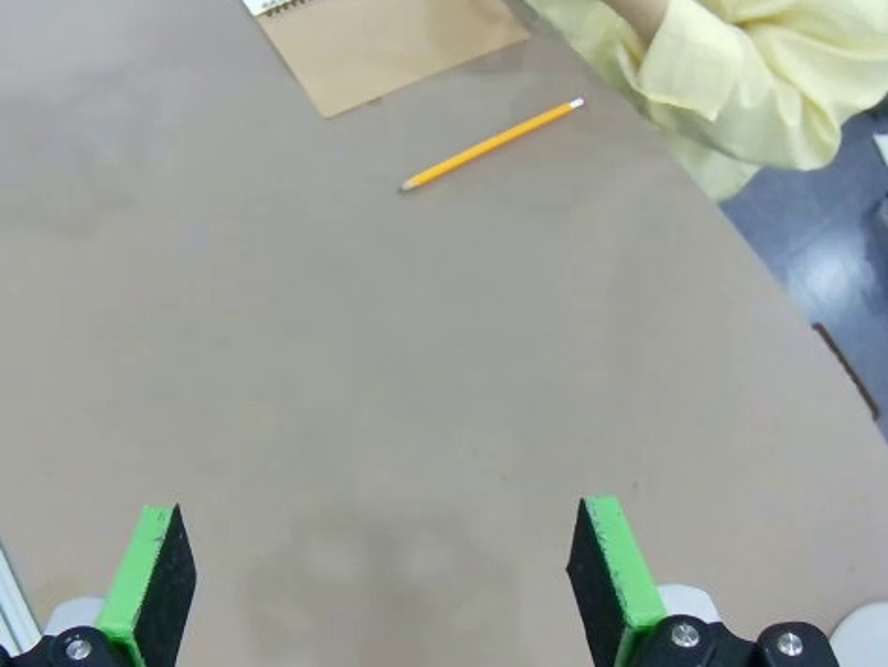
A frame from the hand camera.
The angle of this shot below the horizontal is 69°.
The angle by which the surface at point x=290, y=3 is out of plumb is 86°.
